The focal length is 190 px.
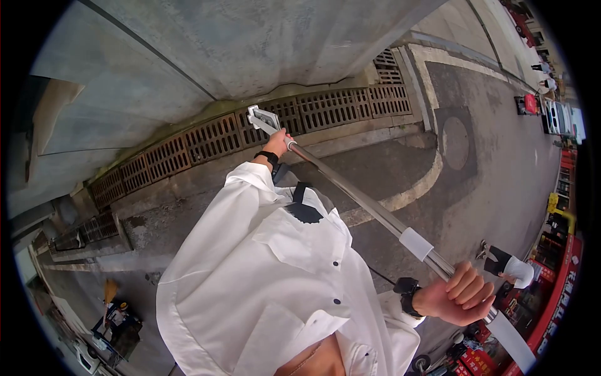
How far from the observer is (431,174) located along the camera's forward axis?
1.785m

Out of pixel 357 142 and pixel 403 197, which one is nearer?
pixel 357 142

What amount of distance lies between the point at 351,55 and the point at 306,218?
0.951m

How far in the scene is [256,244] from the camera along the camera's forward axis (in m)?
0.277

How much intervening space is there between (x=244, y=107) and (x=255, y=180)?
1.235 m

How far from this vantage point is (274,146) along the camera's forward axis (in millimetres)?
566

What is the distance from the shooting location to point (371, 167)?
169.3cm

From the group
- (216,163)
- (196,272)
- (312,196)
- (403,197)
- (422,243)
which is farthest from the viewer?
(403,197)

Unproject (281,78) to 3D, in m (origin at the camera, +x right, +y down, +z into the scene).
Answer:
(-0.121, -0.792, 1.232)

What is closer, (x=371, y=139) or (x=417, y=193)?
(x=371, y=139)

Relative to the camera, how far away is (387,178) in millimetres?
1718

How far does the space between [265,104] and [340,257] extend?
1.405 m

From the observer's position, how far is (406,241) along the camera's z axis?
10.18 inches

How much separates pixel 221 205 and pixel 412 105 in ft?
6.798

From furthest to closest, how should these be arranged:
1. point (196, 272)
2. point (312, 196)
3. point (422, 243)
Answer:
point (312, 196)
point (422, 243)
point (196, 272)

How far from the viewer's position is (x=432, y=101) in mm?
1637

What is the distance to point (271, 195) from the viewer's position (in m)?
0.428

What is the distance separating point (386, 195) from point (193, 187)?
1774 millimetres

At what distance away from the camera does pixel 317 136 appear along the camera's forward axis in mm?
1556

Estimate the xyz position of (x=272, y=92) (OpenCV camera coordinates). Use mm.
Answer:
(-204, -764, 1396)

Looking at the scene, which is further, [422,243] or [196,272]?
[422,243]

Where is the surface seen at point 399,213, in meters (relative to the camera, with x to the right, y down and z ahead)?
(1.056, 0.266, 1.793)

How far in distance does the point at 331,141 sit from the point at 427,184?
3.957ft
